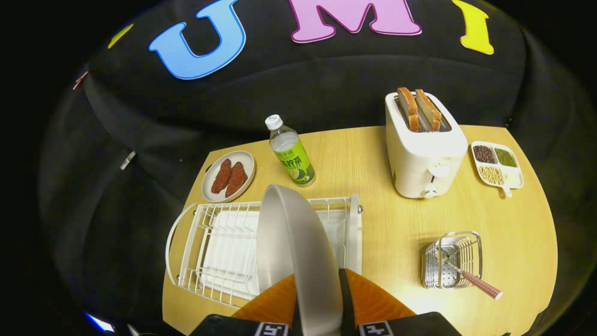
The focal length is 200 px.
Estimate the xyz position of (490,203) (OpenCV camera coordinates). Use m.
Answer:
(0.420, 0.073, 0.275)

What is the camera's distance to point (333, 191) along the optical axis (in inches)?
17.63

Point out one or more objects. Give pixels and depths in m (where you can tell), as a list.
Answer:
- plate [297,258]: 0.092 m
- small wire basket [452,259]
- bottle [291,150]: 0.389 m
- dish rack [219,252]: 0.418 m
- white toaster [423,150]: 0.264 m
- wooden table [394,234]: 0.328 m

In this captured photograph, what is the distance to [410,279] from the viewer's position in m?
0.25

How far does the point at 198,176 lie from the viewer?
27.22 inches

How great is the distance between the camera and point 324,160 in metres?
0.53

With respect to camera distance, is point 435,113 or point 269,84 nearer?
point 435,113

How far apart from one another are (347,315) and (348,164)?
0.45 metres

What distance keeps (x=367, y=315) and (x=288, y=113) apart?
638mm

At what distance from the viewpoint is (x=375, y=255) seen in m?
0.31

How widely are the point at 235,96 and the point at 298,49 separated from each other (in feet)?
0.84

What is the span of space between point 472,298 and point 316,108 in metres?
0.69

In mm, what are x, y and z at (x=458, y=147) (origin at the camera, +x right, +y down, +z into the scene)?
(252, -48, 238)

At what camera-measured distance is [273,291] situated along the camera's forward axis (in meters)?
0.10

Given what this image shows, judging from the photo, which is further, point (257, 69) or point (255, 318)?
point (257, 69)

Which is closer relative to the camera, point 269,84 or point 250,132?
point 269,84

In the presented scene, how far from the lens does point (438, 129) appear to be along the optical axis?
11.10 inches

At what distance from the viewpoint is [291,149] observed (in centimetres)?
38.8
